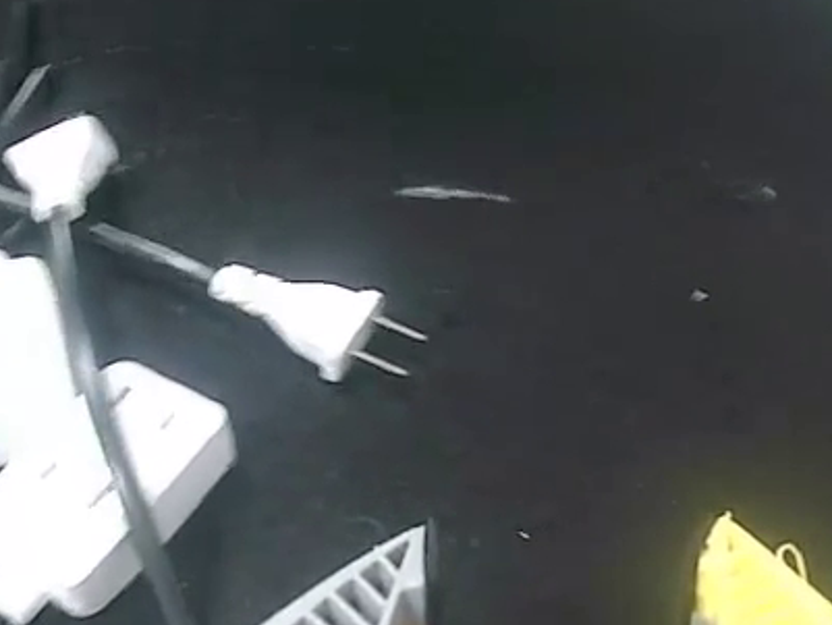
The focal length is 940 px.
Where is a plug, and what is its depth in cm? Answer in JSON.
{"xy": [61, 162], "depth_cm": 24.6}
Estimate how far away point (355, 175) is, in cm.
28.8
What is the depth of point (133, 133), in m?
0.28
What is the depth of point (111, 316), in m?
0.24
